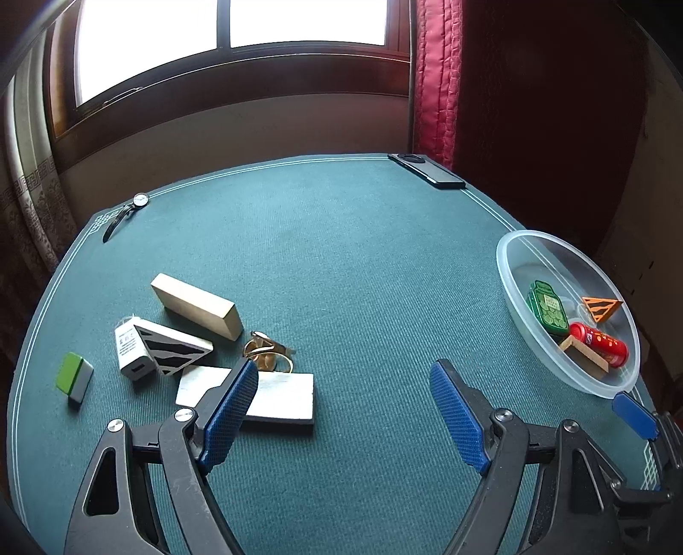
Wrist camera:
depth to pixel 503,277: 19.6 cm
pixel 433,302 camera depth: 21.7 cm
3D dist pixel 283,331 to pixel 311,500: 12.1 cm
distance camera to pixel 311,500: 11.2 cm
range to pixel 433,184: 39.4 cm
